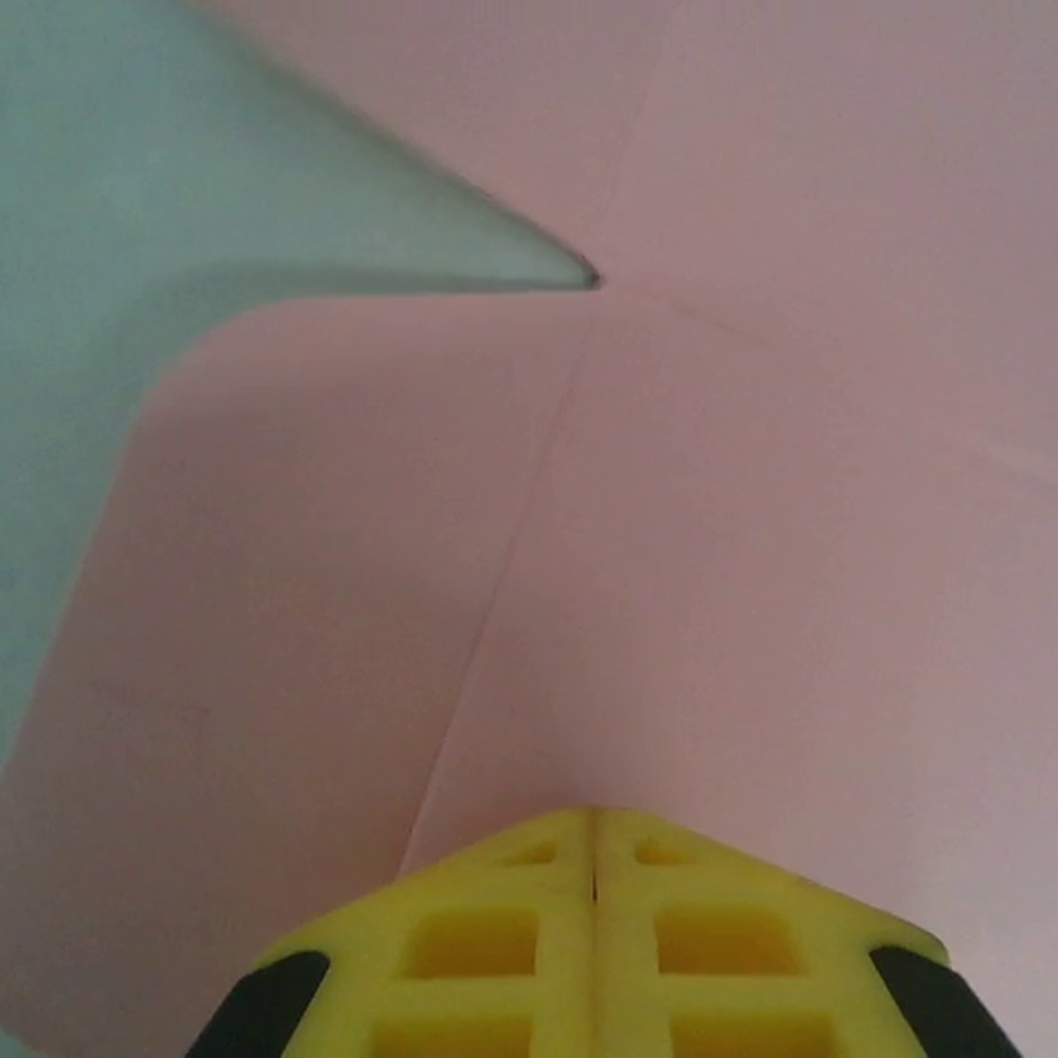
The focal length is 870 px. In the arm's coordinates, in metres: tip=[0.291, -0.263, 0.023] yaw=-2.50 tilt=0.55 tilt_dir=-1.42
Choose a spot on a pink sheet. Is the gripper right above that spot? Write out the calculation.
Pink sheet: pixel (891, 567)
Where the gripper would land: (581, 844)
Error right in the picture ≈ 0.039 m
Error up in the picture ≈ 0.031 m
Picture right, in the arm's axes = (cos(yaw), sin(yaw)) = (cos(-2.50), sin(-2.50)) = (-0.801, -0.598)
Picture up, in the arm's axes = (-sin(yaw), cos(yaw)) = (0.598, -0.801)
Move = error right × picture right + error up × picture up = 0.039 × (-0.801, -0.598) + 0.031 × (0.598, -0.801) = (-0.013, -0.048) m
New position = tip + move = (0.291, -0.263) + (-0.013, -0.048) = (0.278, -0.311) m
Distance to move = √((-0.013)² + (-0.048)²) = 0.050 m
Lined up (within 0.02 m)? 0.050 ≥ 0.02, so no
